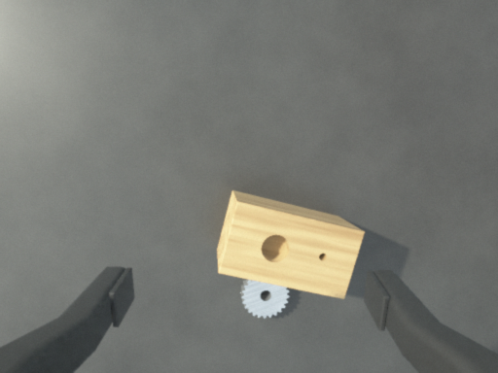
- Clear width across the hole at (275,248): 1.7 cm
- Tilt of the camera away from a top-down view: 10 deg
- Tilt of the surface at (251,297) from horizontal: 0 deg
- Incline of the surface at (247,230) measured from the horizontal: 0 deg
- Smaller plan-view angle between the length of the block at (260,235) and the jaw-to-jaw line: 14 deg
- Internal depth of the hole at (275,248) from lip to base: 1.1 cm
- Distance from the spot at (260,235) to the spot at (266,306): 7.4 cm
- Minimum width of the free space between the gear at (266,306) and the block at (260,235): 0.6 cm
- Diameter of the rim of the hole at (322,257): 0.5 cm
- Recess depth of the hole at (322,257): 0.7 cm
